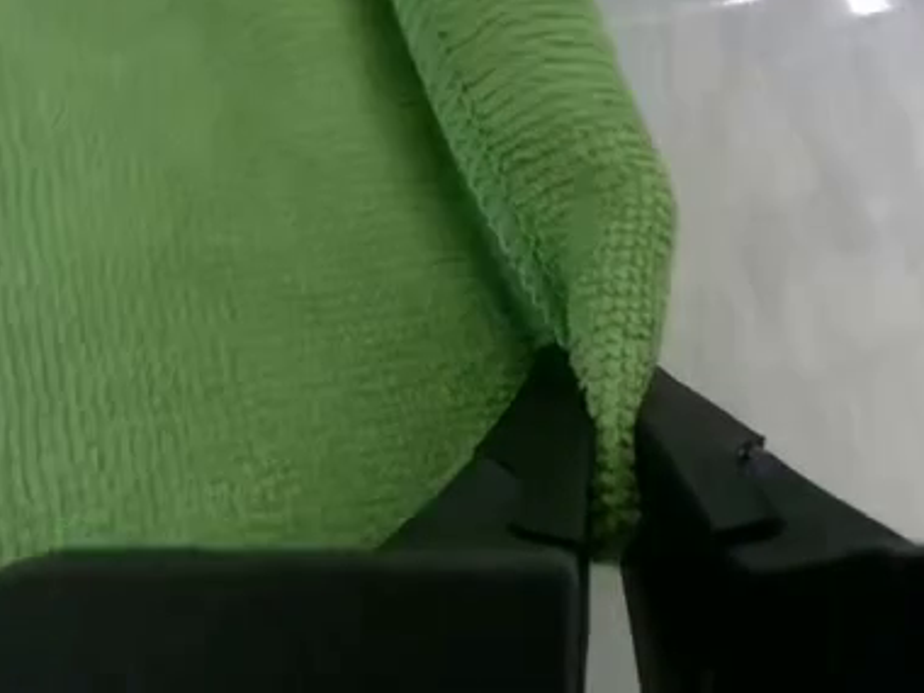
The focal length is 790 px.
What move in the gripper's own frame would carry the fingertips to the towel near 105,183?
64 mm to the left; 31 mm up; 2 mm forward
